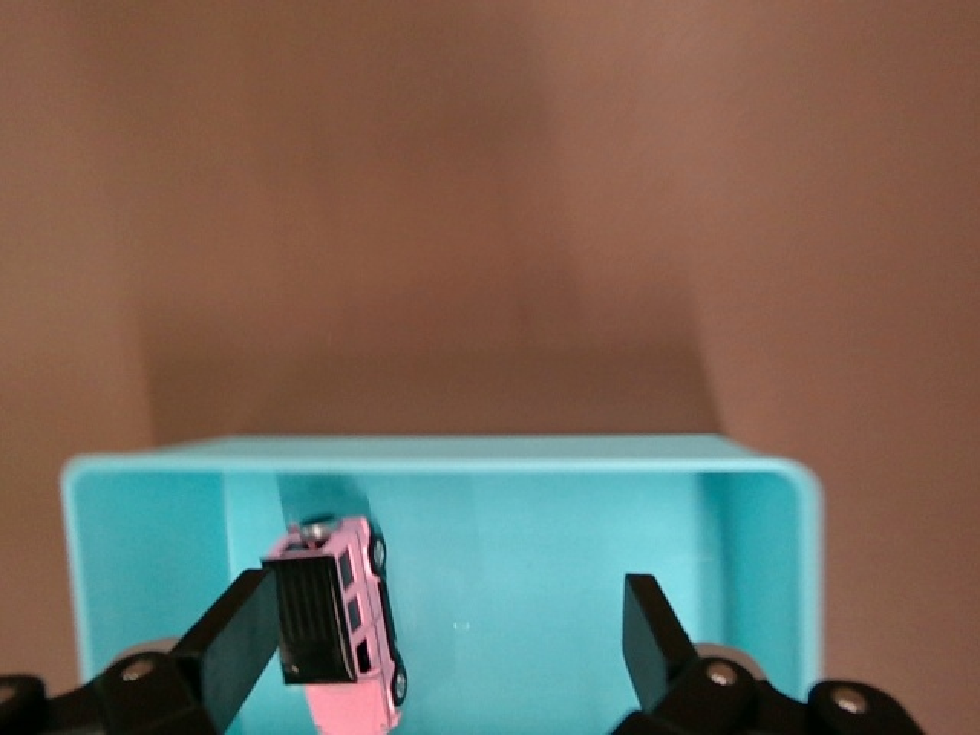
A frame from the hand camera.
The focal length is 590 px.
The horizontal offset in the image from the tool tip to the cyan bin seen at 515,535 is 1.0 inches right.
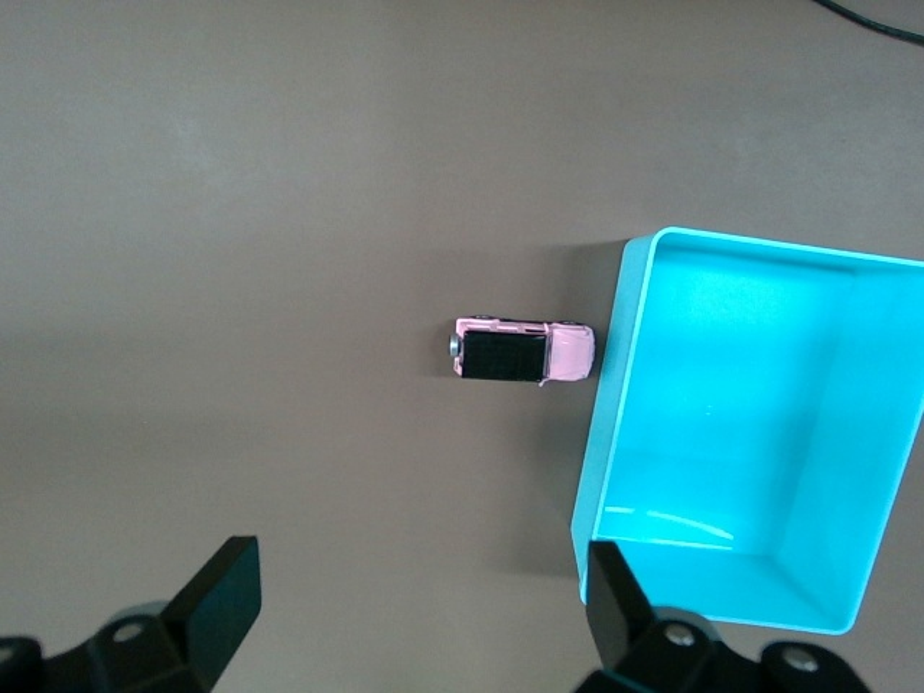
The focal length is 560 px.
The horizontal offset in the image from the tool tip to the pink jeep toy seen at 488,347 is 1.3 inches right.
